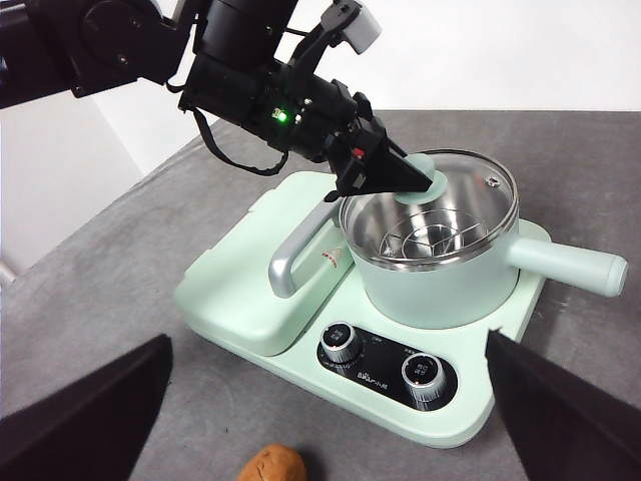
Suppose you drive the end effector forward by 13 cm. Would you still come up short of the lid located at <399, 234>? yes
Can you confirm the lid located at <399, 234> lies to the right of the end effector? yes
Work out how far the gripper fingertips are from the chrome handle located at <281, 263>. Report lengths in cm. 31.7
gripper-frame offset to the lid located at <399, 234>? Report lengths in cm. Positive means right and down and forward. 6.7, 7.9, 29.7
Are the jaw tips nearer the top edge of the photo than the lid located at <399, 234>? no
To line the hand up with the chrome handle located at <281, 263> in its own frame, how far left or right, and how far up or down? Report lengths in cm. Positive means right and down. -4.6, 10.8
